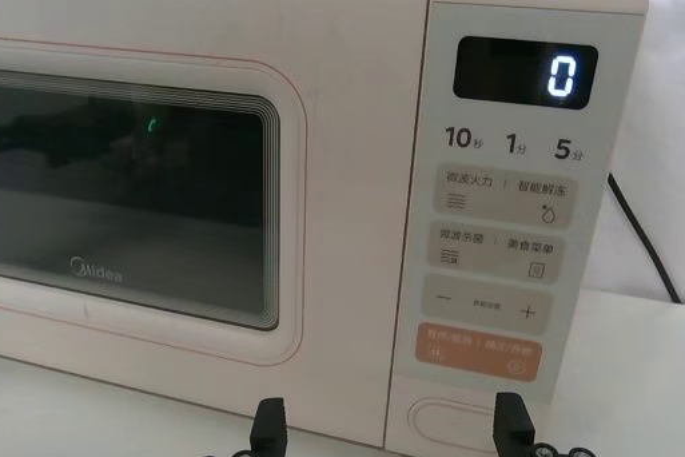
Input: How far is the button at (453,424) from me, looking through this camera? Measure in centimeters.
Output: 27.7 cm
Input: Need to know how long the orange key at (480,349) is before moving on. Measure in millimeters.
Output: 59 mm
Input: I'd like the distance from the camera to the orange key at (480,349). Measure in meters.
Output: 0.257 m
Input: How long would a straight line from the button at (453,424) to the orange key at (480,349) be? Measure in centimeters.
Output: 4.9 cm
